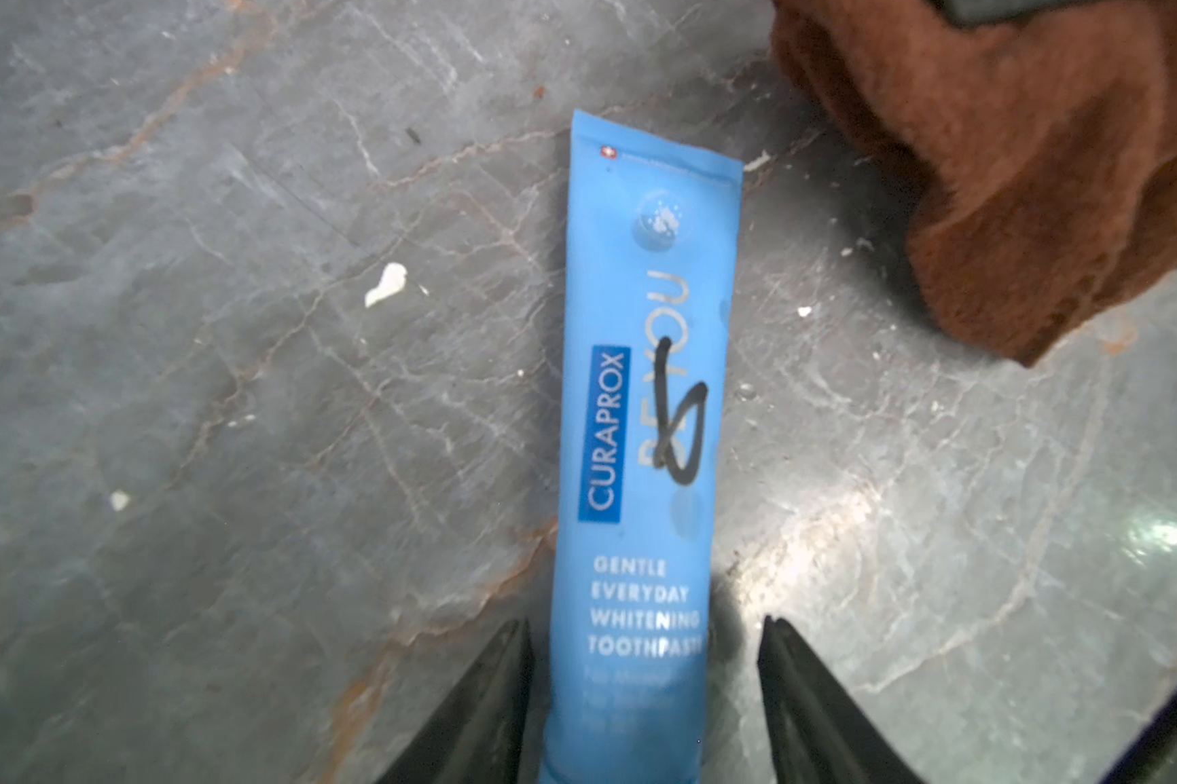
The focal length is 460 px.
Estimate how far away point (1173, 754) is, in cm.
11.8
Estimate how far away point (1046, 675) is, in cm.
11.7
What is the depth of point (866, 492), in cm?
11.7
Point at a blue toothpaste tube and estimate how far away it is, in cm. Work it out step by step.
Position in the image: (637, 427)
Edges: (559, 447), (717, 456)
Size in pixels = √((717 − 559)² + (456 − 447)²) = 158 px
True size ≈ 3.2 cm
Depth = focal length × true size / size in pixels = 460 × 3.2 / 158 = 9.3 cm
